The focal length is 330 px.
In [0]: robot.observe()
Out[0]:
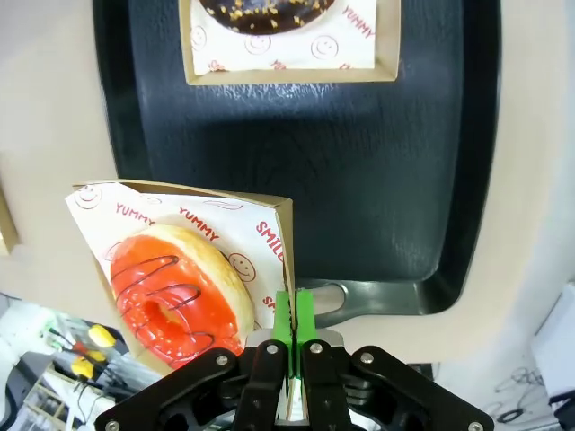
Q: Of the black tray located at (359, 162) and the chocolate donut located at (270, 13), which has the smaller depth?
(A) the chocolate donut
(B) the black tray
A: A
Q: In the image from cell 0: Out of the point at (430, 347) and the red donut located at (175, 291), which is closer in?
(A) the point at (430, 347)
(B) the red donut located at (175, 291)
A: B
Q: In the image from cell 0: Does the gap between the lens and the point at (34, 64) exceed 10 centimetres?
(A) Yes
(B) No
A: A
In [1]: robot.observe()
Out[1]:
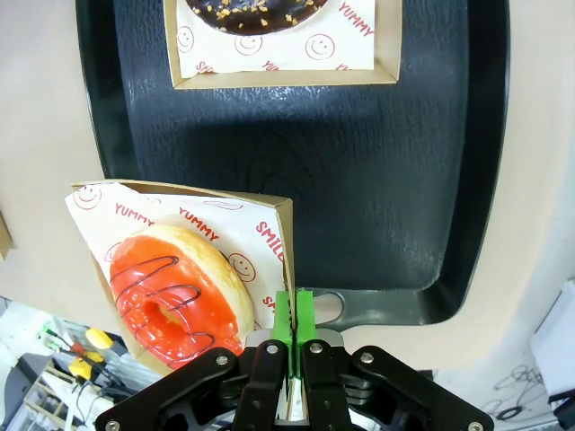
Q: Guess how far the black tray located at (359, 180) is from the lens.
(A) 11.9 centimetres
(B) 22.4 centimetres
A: B
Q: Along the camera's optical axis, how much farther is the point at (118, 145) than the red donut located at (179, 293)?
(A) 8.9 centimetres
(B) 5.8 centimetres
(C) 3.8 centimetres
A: A
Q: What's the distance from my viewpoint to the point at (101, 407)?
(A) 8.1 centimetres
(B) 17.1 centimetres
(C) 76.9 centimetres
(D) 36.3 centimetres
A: C
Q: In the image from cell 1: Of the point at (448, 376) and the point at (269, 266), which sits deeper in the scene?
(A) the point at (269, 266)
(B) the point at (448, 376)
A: B
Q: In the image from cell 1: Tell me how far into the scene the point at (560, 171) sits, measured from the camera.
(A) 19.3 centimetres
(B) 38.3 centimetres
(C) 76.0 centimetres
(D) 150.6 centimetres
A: A
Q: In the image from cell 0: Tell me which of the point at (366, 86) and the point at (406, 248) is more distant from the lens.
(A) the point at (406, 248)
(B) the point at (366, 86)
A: A
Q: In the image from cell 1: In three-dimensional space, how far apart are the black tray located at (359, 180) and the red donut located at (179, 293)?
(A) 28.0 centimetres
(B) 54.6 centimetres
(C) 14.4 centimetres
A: C
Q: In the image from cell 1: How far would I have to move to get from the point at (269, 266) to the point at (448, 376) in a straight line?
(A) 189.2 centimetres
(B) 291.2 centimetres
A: A
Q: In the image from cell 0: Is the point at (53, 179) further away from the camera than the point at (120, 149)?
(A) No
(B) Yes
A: B
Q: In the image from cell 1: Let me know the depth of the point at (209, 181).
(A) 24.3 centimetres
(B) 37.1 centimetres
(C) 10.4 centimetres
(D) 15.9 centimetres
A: A
